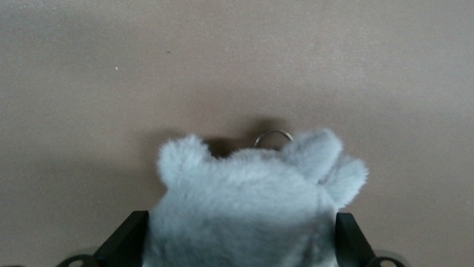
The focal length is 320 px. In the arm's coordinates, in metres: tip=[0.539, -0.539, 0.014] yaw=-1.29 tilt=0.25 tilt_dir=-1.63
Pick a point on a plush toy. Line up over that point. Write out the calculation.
Plush toy: at (240, 230)
Spot straight below the gripper: (242, 230)
Offset right in the picture ≈ -0.006 m
Offset up in the picture ≈ 0.023 m
Picture right, in the arm's axes = (cos(yaw), sin(yaw)) = (cos(-1.29), sin(-1.29)) = (0.277, -0.961)
Picture up, in the arm's axes = (-sin(yaw), cos(yaw)) = (0.961, 0.277)
Move = offset right × picture right + offset up × picture up = -0.006 × (0.277, -0.961) + 0.023 × (0.961, 0.277) = (0.020, 0.012) m
Goal = tip + move = (0.539, -0.539) + (0.020, 0.012) = (0.559, -0.527) m
Distance to move = √(0.020² + 0.012²) = 0.023 m
Lined up to begin with (within 0.02 m)? 0.023 ≥ 0.02, so no
